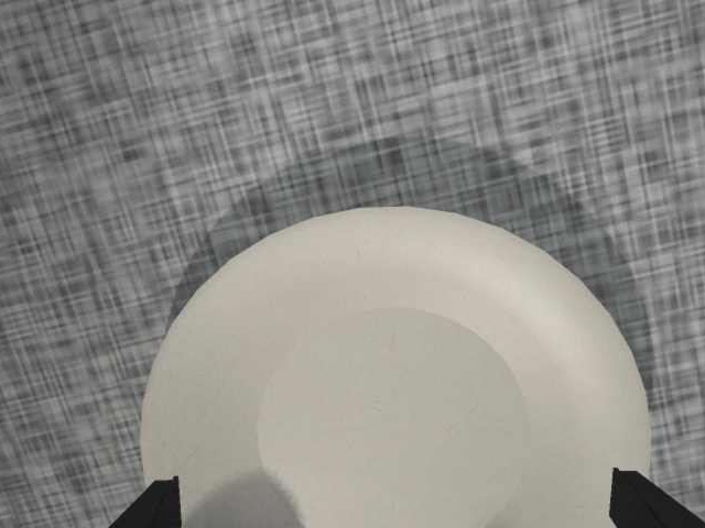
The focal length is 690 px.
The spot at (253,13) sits 0.252 m from the camera.
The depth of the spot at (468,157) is 0.259 m.
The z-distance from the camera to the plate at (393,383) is 0.276 m.
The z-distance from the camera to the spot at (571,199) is 0.260 m.
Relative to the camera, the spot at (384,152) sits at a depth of 0.260 m.
